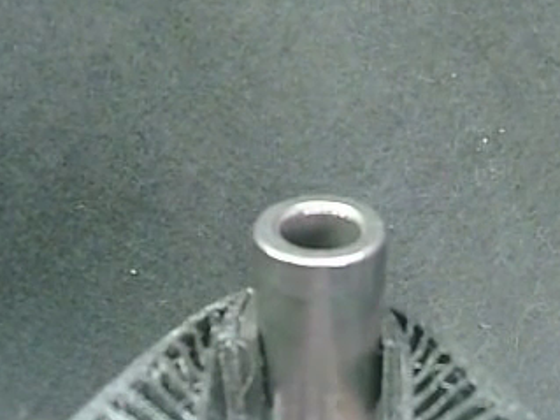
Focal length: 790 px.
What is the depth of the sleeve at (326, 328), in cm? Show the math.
Actual size ≈ 1.9 cm
Opposite edges: (258, 328), (381, 328)
Size in the image = 381 − 258 = 123 px
Depth = focal length × actual size / size in the image = 790 × 1.9 / 123 = 12.2 cm
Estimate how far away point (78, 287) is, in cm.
23.6
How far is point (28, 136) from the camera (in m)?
0.238
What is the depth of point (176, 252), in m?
0.233
